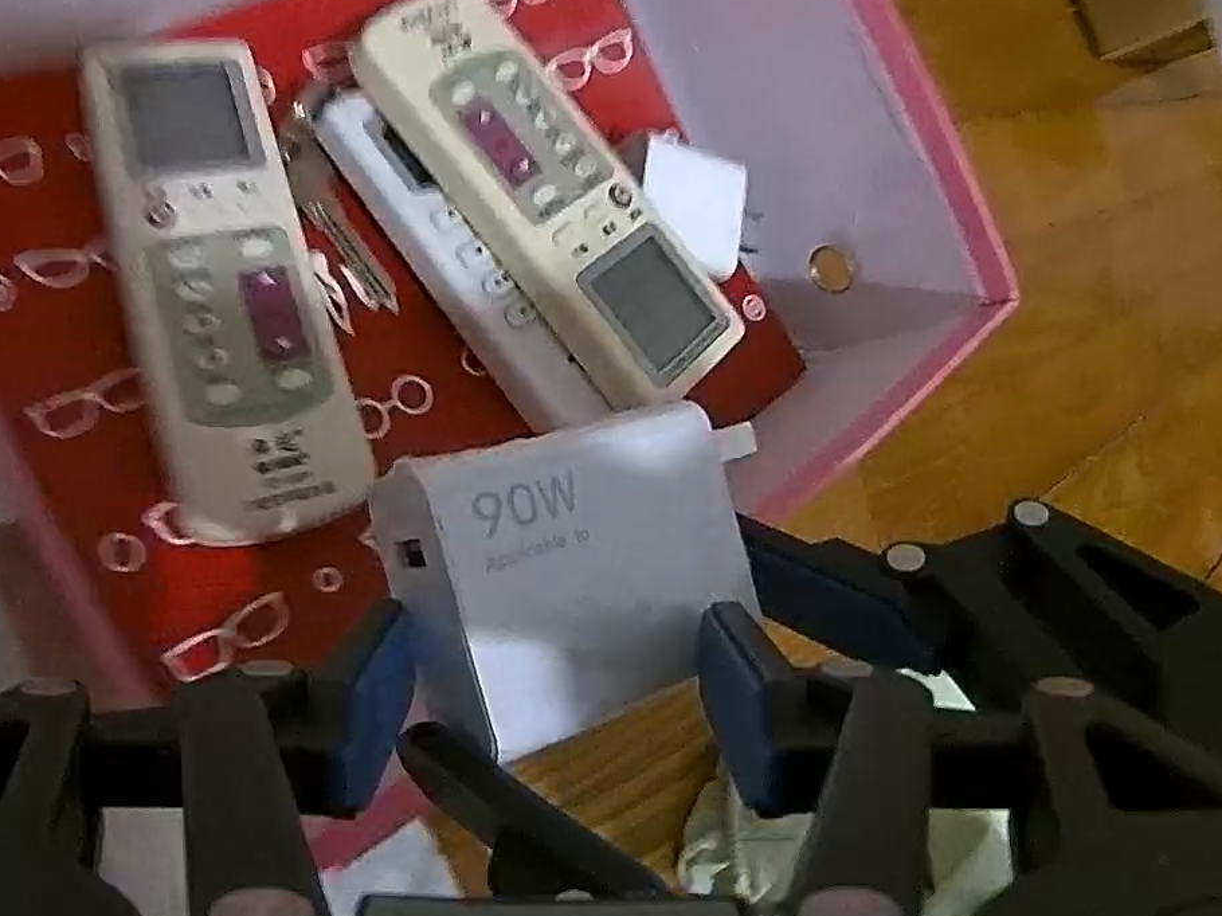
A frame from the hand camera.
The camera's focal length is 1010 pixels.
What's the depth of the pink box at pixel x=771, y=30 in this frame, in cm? It's 33.1 centimetres away.
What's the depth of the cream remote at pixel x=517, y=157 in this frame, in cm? It's 28.1 centimetres away.
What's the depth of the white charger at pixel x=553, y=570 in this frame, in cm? It's 14.6 centimetres away.
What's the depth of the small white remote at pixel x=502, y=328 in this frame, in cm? It's 28.1 centimetres away.
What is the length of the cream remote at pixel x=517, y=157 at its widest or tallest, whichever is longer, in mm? close to 141 millimetres
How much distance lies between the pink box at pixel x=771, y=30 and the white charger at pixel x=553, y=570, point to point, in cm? roughly 25.3 centimetres
